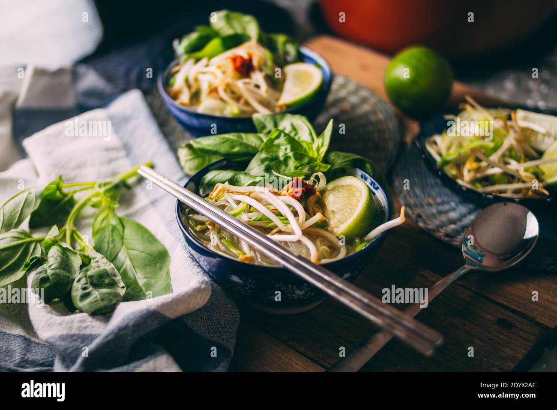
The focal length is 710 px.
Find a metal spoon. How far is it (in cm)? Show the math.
Location: (479, 252)
Endpoints: (329, 371), (529, 212)
Apparent span = √((529 − 329)² + (371 − 212)²) = 256 px
Actual span ≈ 15.8 cm
Distance = focal length × actual span ÷ apparent span = 710 × 15.8 ÷ 256 = 43.8 cm
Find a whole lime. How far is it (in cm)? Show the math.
Location: (418, 81)
Endpoints: (412, 46), (424, 116)
Apparent span = √((424 − 412)² + (116 − 46)²) = 71 px
Actual span ≈ 5.7 cm
Distance = focal length × actual span ÷ apparent span = 710 × 5.7 ÷ 71 = 57.0 cm
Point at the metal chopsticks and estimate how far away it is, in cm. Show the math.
Location: (309, 270)
Endpoints: (139, 170), (434, 346)
Apparent span = √((434 − 139)² + (346 − 170)²) = 344 px
Actual span ≈ 17.0 cm
Distance = focal length × actual span ÷ apparent span = 710 × 17.0 ÷ 344 = 35.1 cm
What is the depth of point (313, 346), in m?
0.41
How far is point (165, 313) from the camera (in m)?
0.39
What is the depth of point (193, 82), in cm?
53.9
